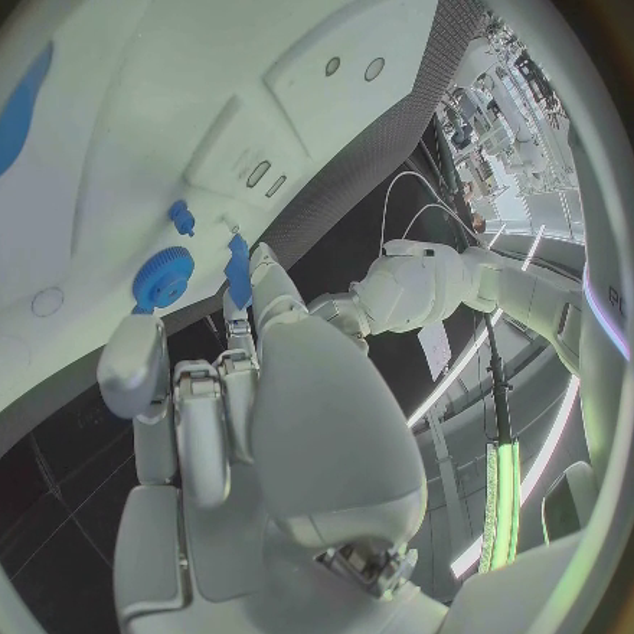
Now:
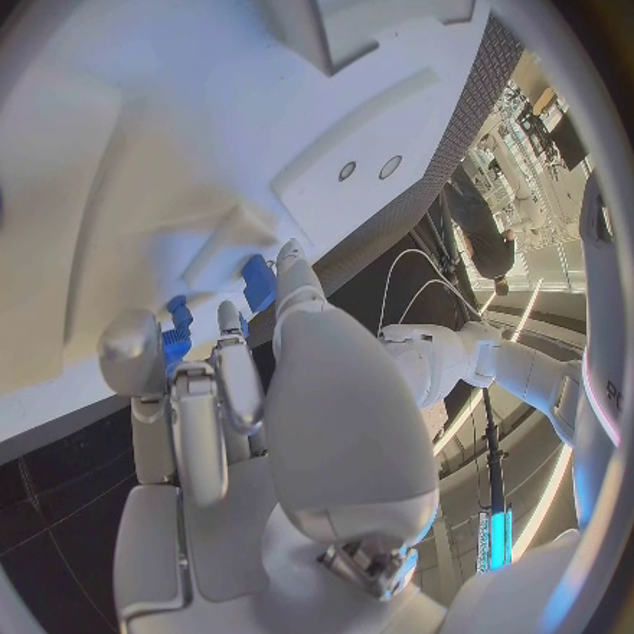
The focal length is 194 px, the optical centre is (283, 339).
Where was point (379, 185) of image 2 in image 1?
[366, 87]
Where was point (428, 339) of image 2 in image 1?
[430, 254]
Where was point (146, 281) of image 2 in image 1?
[149, 178]
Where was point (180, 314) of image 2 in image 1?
[182, 217]
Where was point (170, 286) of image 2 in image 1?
[171, 188]
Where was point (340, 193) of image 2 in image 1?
[329, 91]
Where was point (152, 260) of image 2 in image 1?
[155, 152]
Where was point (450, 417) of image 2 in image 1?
[453, 355]
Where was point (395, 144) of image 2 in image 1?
[377, 45]
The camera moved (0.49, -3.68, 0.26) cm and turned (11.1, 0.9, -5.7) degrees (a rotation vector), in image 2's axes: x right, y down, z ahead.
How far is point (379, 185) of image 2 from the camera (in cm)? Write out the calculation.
In image 1: (366, 87)
Lens distortion: too large to triangulate
Estimated depth ≈ 13.2 cm
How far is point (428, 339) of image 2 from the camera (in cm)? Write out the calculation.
In image 1: (430, 254)
Lens distortion: too large to triangulate
Estimated depth ≈ 23.4 cm
